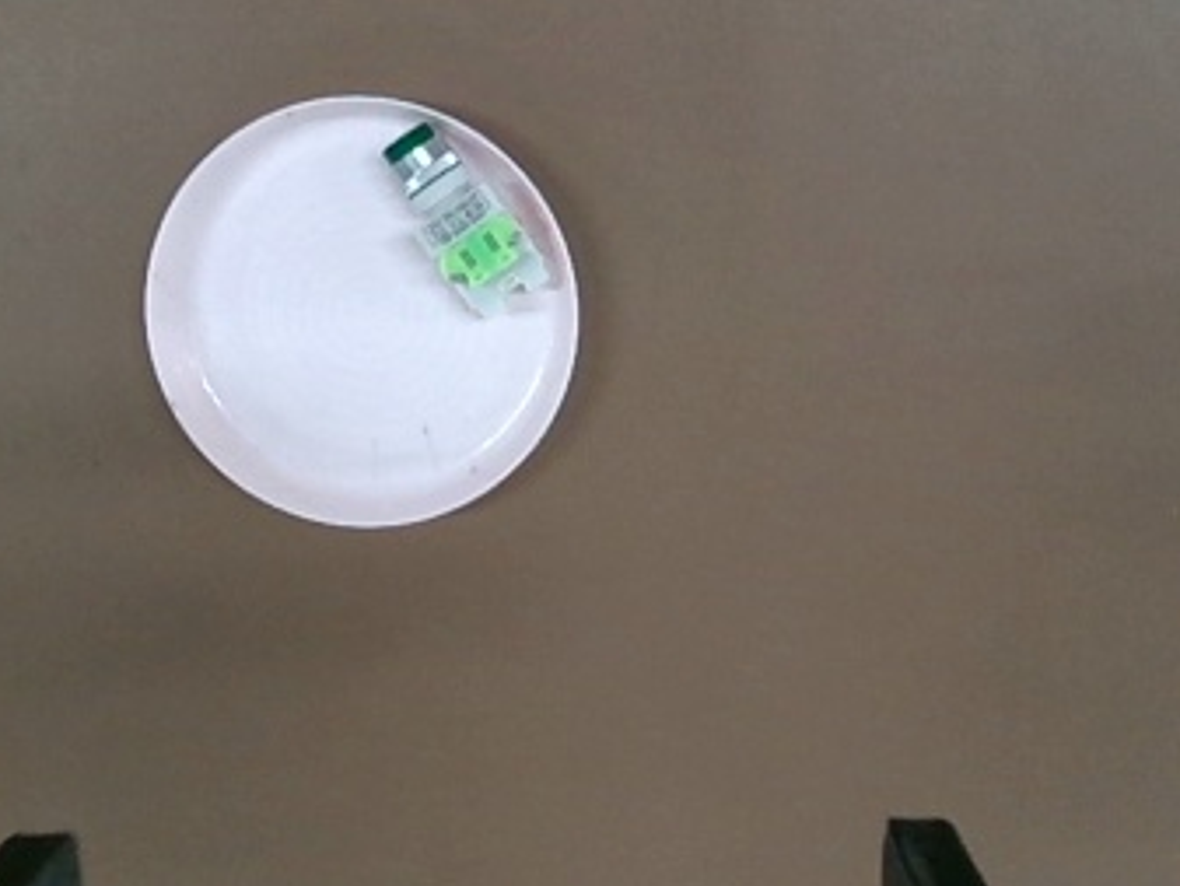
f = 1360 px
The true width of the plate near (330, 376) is 183 mm.
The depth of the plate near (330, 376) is 594 mm.
